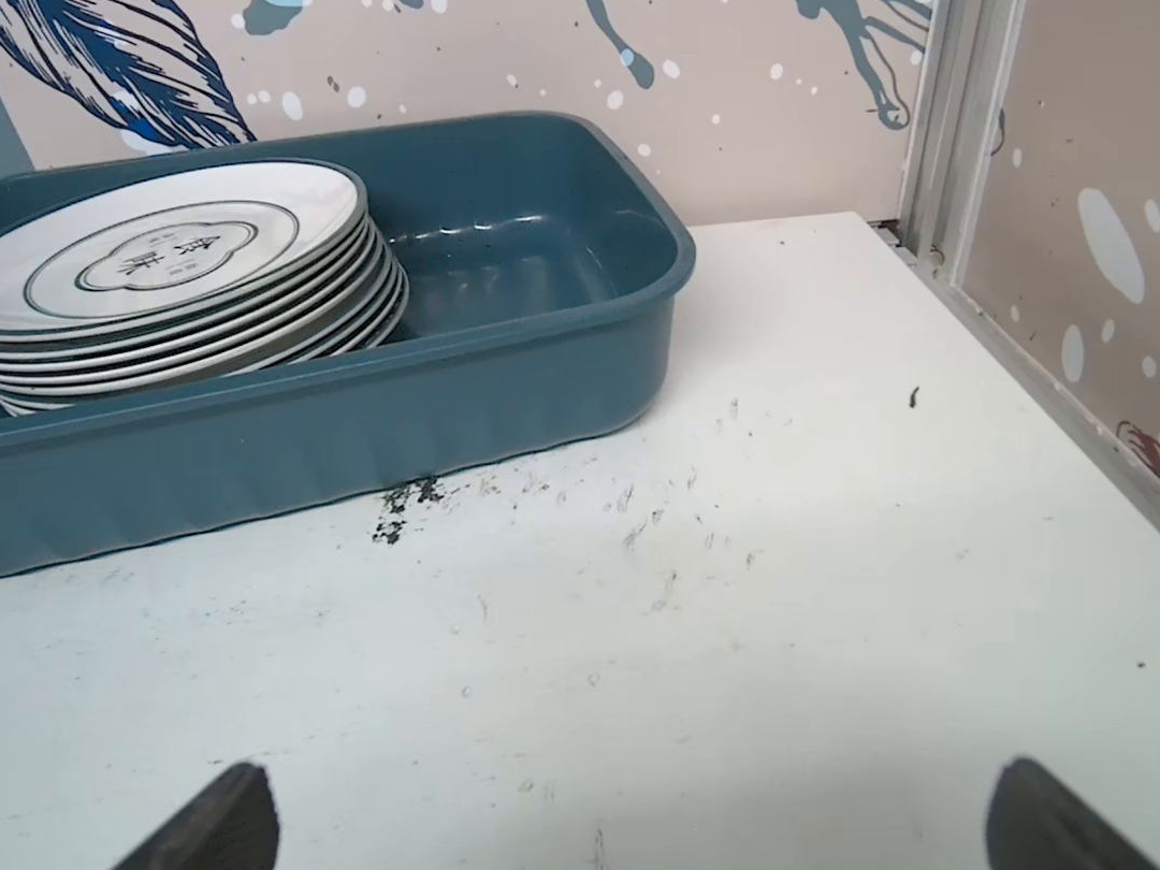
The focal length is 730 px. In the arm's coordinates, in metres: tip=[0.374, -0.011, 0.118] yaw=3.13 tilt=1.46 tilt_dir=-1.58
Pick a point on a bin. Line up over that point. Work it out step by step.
Bin: at (164, 509)
Where the gripper would land: below the picture
Gap right in the picture ≈ -0.169 m
Gap up in the picture ≈ 0.144 m
Picture right, in the arm's axes = (cos(yaw), sin(yaw)) = (cos(3.13), sin(3.13)) = (-1.000, 0.012)
Picture up, in the arm's axes = (-sin(yaw), cos(yaw)) = (-0.012, -1.000)
Move = gap right × picture right + gap up × picture up = -0.169 × (-1.000, 0.012) + 0.144 × (-0.012, -1.000) = (0.167, -0.146) m
Goal = tip + move = (0.374, -0.011) + (0.167, -0.146) = (0.541, -0.157) m
Length of the move = √(0.167² + (-0.146)²) = 0.222 m
Lined up to begin with (within 0.02 m)? 0.222 ≥ 0.02, so no
